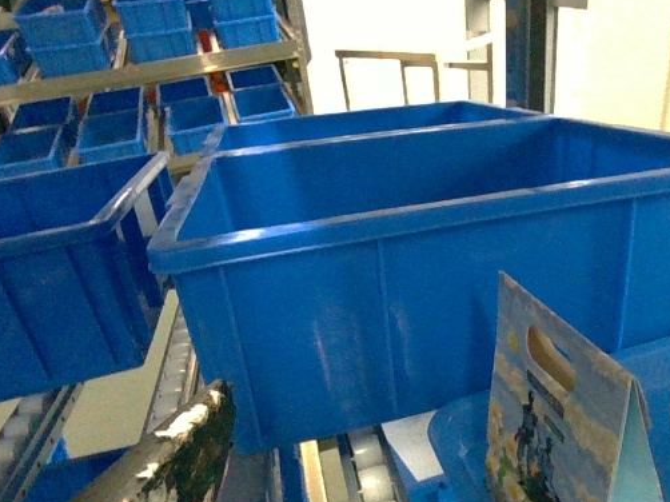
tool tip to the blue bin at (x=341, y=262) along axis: 8.8 in
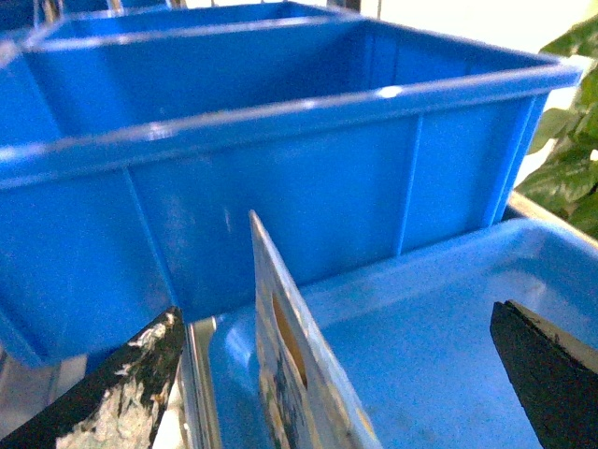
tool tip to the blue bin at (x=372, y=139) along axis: 6.9 in
